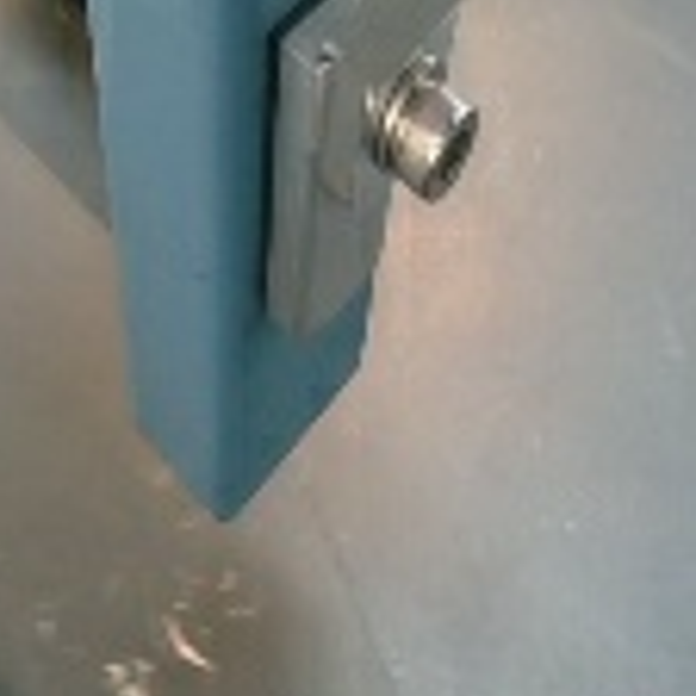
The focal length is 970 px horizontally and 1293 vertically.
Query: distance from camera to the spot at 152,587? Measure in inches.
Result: 9.0in
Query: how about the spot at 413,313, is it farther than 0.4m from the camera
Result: No
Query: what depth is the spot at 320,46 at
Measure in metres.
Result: 0.111m
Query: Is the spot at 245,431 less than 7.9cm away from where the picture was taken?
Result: No
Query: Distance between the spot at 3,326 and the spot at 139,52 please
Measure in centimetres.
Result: 16.4cm
